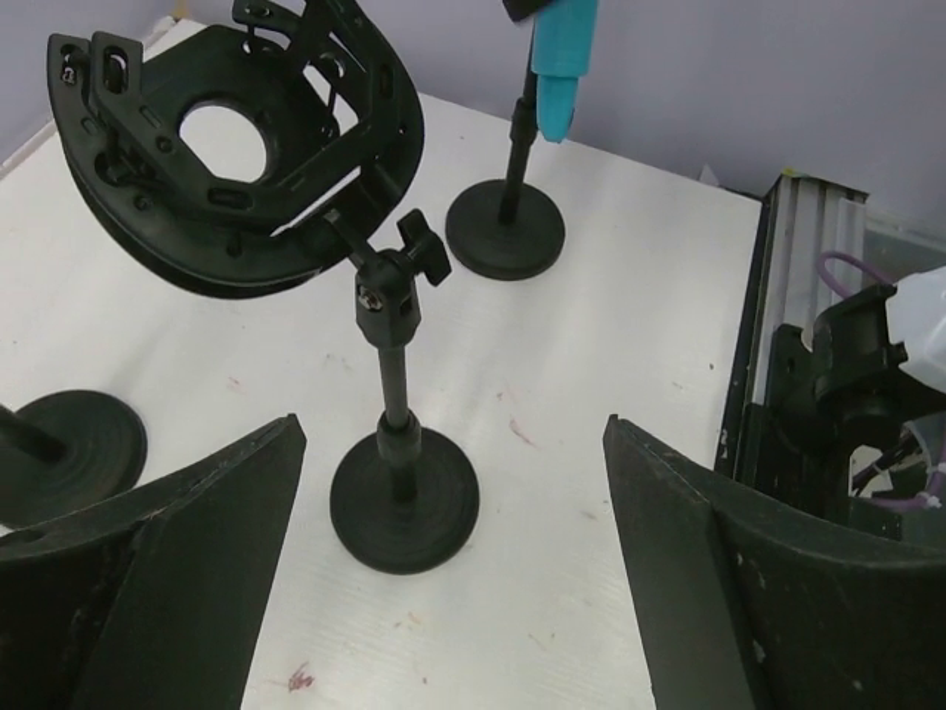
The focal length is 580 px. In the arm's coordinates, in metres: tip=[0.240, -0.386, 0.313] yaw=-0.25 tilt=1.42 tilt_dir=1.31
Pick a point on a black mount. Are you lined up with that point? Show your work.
Black mount: at (405, 491)
Spot straight below the gripper: (442, 608)
Error right in the image: about -0.027 m
Error up in the image: about 0.069 m
Image right, in the arm's axes = (cos(yaw), sin(yaw)) = (cos(-0.25), sin(-0.25)) = (0.969, -0.247)
Image up, in the arm's axes = (-sin(yaw), cos(yaw)) = (0.247, 0.969)
Move = error right * image right + error up * image up = -0.027 * (0.969, -0.247) + 0.069 * (0.247, 0.969) = (-0.009, 0.074) m
New position = tip + move = (0.240, -0.386) + (-0.009, 0.074) = (0.231, -0.312) m
Length of the move = sqrt((-0.009)^2 + 0.074^2) = 0.075 m
Lined up (within 0.02 m)? 0.075 >= 0.02, so no
